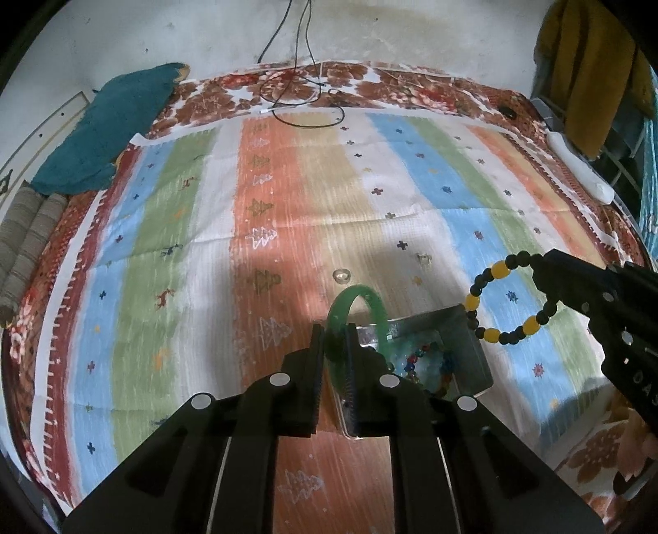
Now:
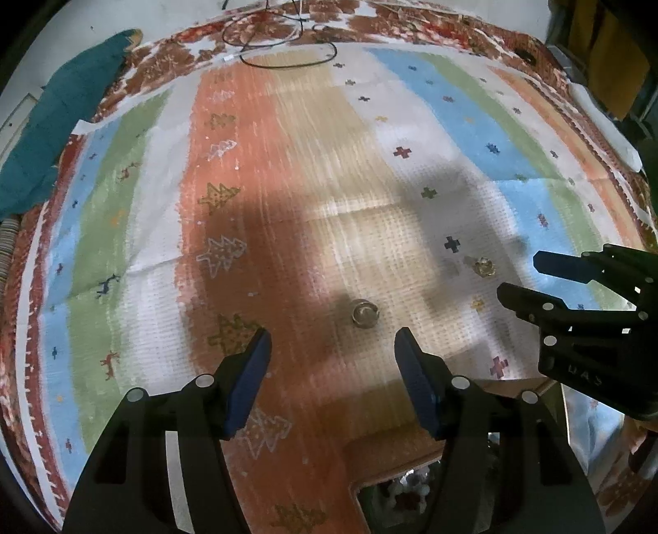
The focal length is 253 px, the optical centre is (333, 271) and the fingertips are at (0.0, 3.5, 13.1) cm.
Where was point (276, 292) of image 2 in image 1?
[291, 261]
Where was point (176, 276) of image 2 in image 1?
[230, 245]
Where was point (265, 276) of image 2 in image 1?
[286, 252]
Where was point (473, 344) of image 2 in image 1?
[413, 303]
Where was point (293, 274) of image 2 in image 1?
[302, 252]
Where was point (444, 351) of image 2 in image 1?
[392, 303]
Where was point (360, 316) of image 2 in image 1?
[339, 277]
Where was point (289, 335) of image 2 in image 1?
[297, 283]
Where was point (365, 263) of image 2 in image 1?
[345, 250]
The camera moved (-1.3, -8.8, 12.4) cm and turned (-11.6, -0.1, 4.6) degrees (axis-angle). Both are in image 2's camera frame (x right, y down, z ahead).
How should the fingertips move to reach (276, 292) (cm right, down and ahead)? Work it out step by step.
Match in image 1: (291, 261)
Lens distortion: small
With the camera's turn undone = (291, 261) rotated by (11.6, 0.1, -4.6) degrees = (288, 212)
Shift in y = 212 - 292 = -80 px
Pixels from centre = 212 - 271 = -59 px
Depth = (focal length × move down - pixels from centre × move ahead) / shift = (253 × (-8.8) - (-59) × 12.4) / (-80) = (-2226.4 - (-731.6)) / (-80) = -1494.8 / (-80) = 18.7 cm
Right of the camera = (x - centre x) × depth / focal length = (276 - 333) × 18.7 / 253 = -4.2 cm
Down from the camera = (y - centre y) × depth / focal length = (292 - 271) × 18.7 / 253 = 1.6 cm
Offset = (right, down, depth) - fingertips = (-4.2, 1.6, 18.7) - (0.0, 3.5, 13.1) = (-4.2, -1.9, 5.6) cm
Between the fingers? no
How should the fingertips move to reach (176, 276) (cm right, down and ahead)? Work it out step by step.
Match in image 1: (230, 245)
Lens distortion: significant, but it mostly cancels in the depth
With the camera's turn undone = (230, 245) rotated by (11.6, 0.1, -4.6) degrees = (223, 200)
Shift in y = 200 - 276 = -76 px
Pixels from centre = 200 - 271 = -71 px
Depth = (focal length × move down - pixels from centre × move ahead) / shift = (253 × (-8.8) - (-71) × 12.4) / (-76) = (-2226.4 - (-880.4)) / (-76) = -1346 / (-76) = 17.7 cm
Right of the camera ≈ -12.7 cm
Down from the camera ≈ 0.5 cm
Offset = (right, down, depth) - fingertips = (-12.7, 0.5, 17.7) - (0.0, 3.5, 13.1) = (-12.7, -3.0, 4.6) cm
Between the fingers? no
